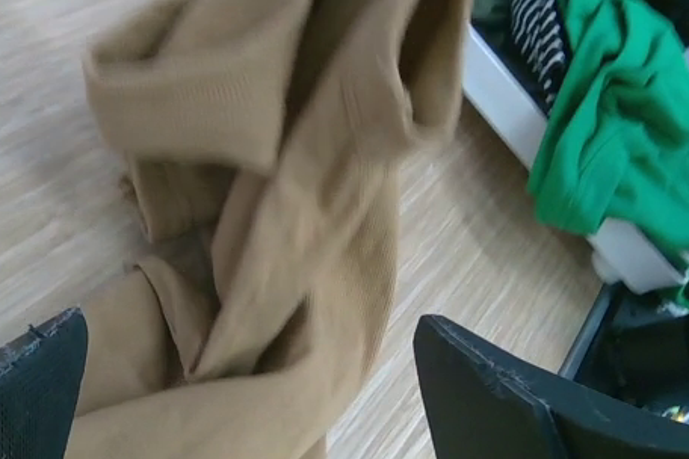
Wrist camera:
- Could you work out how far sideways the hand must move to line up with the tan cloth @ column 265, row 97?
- right 0.3 cm
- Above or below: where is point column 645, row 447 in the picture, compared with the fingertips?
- below
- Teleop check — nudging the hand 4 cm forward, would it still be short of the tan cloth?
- yes
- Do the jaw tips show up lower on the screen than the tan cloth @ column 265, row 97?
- yes
